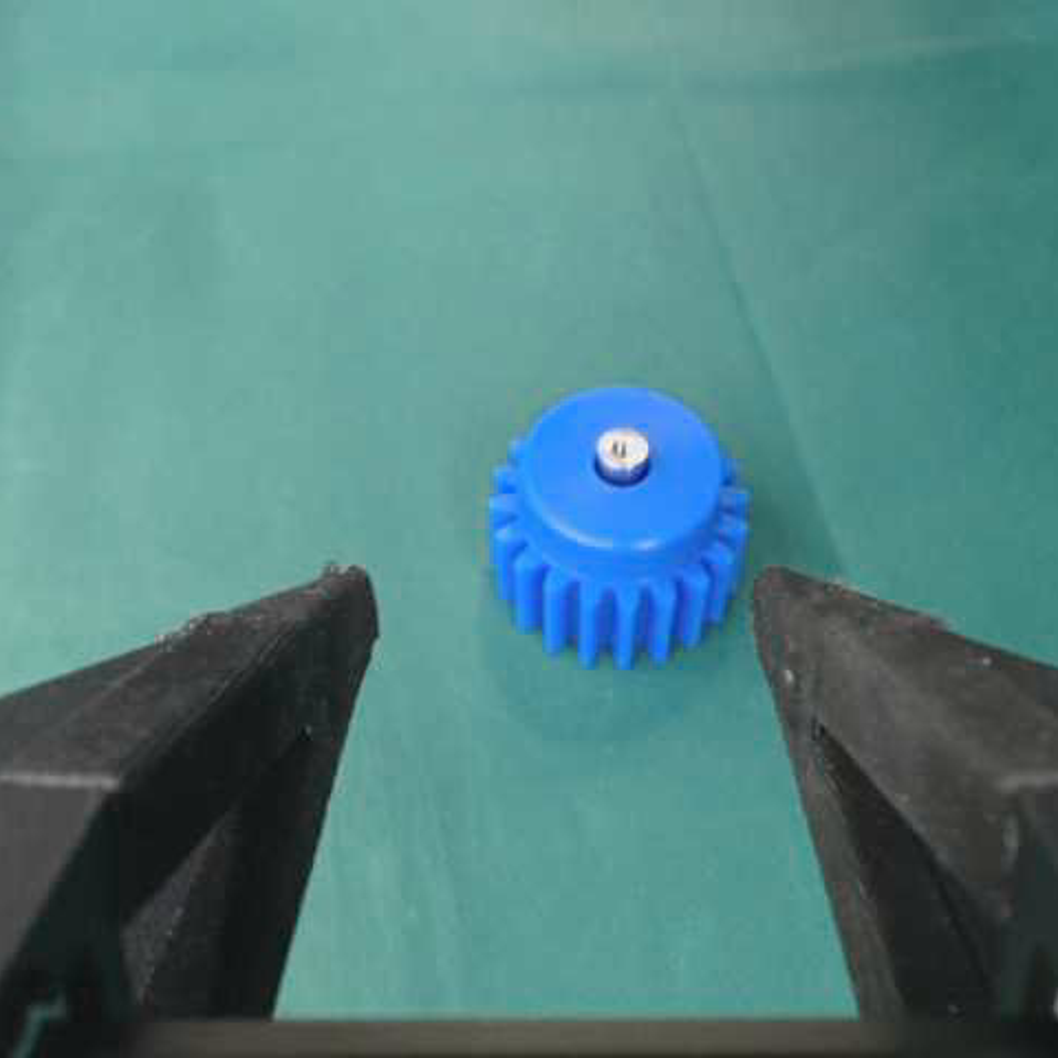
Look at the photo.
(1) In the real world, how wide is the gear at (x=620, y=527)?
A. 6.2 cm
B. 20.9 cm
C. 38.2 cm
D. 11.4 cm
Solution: A.
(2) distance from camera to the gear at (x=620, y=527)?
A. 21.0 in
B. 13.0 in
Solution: B.
